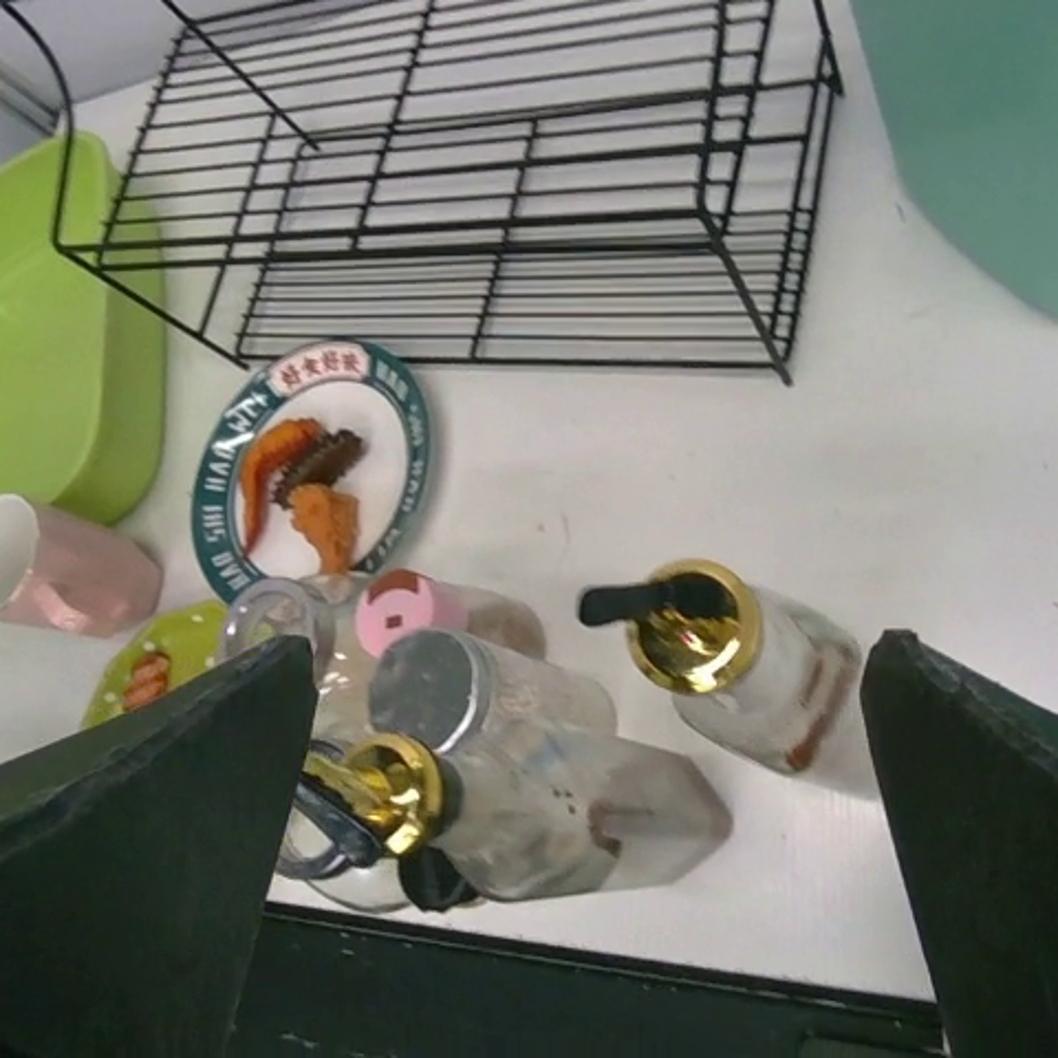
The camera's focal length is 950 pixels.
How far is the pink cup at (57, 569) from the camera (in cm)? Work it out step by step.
Actual span ≈ 7.4 cm
Opposite edges: (43, 626), (70, 517)
Span in pixels = √((70 - 43)² + (626 - 517)²) = 112 px
Distance from the camera = focal length × actual span / span in pixels = 950 × 7.4 / 112 = 62.8 cm
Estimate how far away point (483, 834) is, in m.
0.30
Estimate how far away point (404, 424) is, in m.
0.63
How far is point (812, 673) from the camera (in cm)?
28.9
